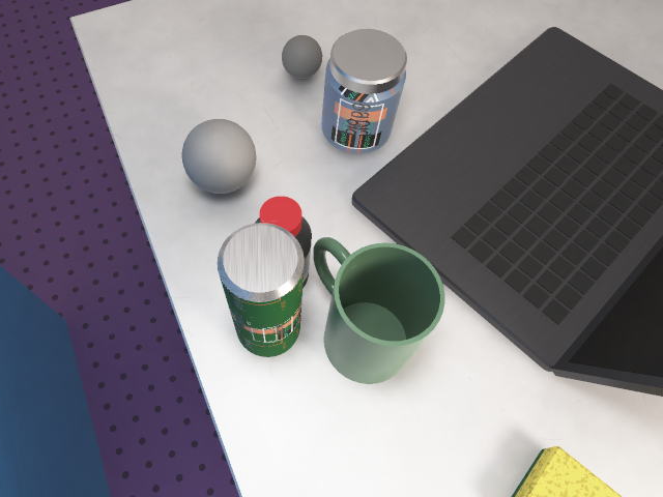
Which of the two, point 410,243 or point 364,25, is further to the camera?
point 364,25

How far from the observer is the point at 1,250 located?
1.25m

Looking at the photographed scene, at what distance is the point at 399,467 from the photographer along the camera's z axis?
15.25 inches

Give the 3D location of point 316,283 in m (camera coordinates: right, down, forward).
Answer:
(-0.013, 0.030, 0.448)

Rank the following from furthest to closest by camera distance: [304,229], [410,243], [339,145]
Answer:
[339,145]
[410,243]
[304,229]

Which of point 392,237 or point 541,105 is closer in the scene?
point 392,237

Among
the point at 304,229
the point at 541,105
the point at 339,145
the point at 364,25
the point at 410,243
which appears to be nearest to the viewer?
the point at 304,229

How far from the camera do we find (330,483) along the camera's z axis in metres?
0.38

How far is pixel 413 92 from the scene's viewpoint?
0.56m

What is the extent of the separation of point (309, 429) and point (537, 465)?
0.17 meters

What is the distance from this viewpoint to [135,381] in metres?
1.14

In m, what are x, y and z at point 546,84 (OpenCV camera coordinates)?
(0.222, -0.171, 0.556)

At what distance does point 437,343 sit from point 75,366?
0.97m

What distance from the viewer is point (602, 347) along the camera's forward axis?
404 millimetres

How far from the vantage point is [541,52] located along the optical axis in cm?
57.7

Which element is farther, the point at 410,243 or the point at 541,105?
the point at 541,105

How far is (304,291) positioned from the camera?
0.44 meters

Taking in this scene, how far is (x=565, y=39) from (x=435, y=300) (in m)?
0.40

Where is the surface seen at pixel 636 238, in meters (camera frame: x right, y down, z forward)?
(0.268, -0.009, 0.478)

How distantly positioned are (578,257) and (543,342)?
88 mm

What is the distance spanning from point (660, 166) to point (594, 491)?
314 mm

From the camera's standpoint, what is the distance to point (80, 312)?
1.20 meters

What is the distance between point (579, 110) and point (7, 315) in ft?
2.97
